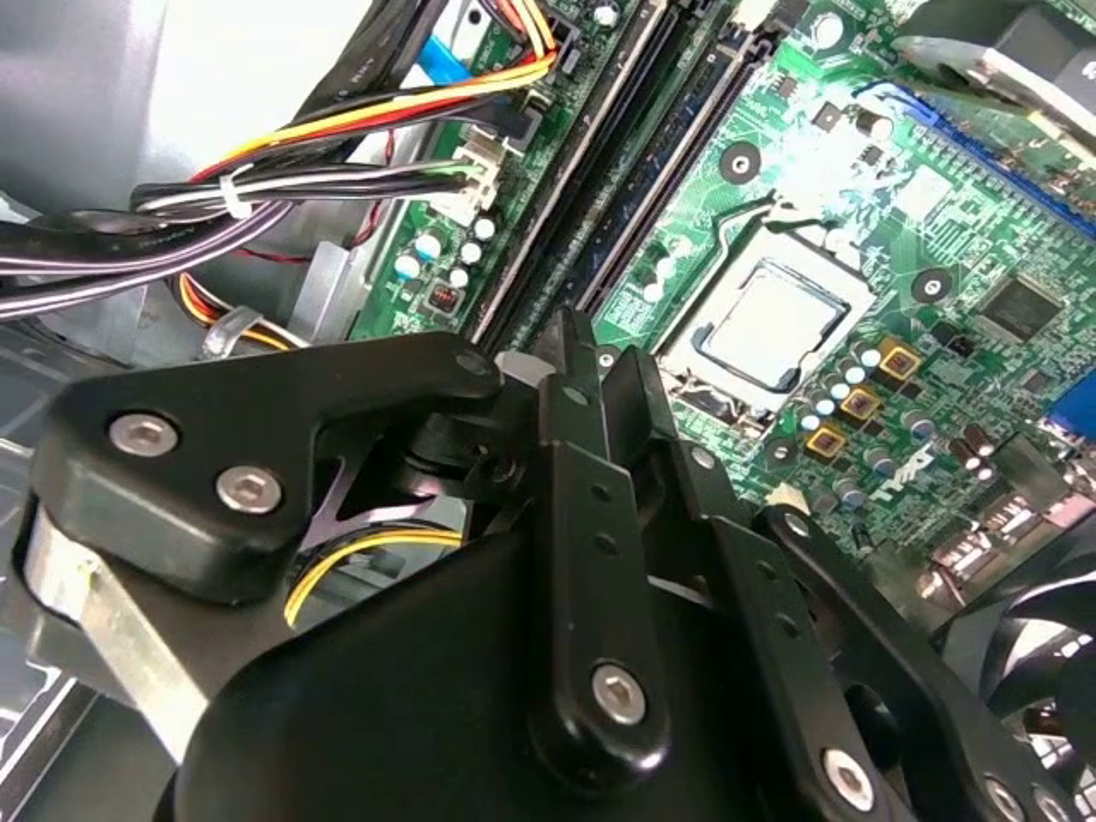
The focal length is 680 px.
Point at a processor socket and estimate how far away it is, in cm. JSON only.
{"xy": [778, 303], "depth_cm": 21.4}
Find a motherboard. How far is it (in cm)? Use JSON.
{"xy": [785, 197], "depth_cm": 20.1}
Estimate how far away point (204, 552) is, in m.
0.067
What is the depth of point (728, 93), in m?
0.184
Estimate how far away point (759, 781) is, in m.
0.069
